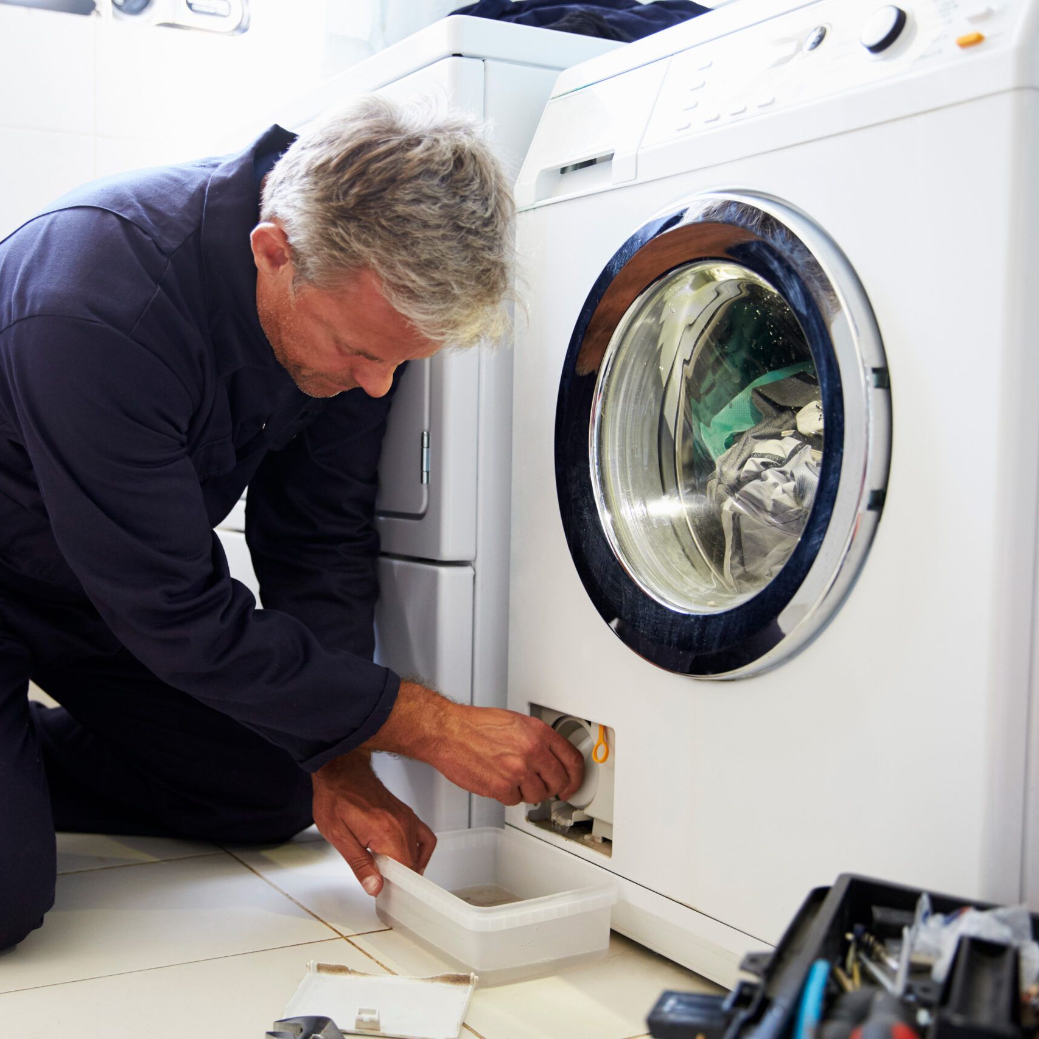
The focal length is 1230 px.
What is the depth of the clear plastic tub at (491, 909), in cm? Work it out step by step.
Edges: (376, 908), (616, 900)
Actual span ≈ 24.5 cm
Apparent span = √((616 - 376)² + (908 - 900)²) = 240 px
Depth = focal length × actual span / apparent span = 1230 × 24.5 / 240 = 125.6 cm
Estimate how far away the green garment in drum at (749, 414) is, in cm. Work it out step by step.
Edges: (704, 445), (809, 360)
Actual span ≈ 13.5 cm
Apparent span = √((809 - 704)² + (445 - 360)²) = 135 px
Depth = focal length × actual span / apparent span = 1230 × 13.5 / 135 = 123.0 cm
